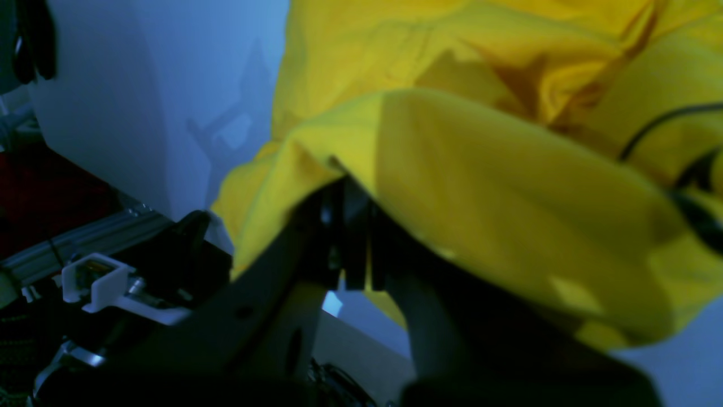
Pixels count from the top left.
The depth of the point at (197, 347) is 51 millimetres.
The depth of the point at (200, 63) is 253 millimetres.
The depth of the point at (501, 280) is 69 millimetres.
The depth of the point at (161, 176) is 390 millimetres.
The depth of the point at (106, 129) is 434 millimetres.
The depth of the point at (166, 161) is 366 millimetres.
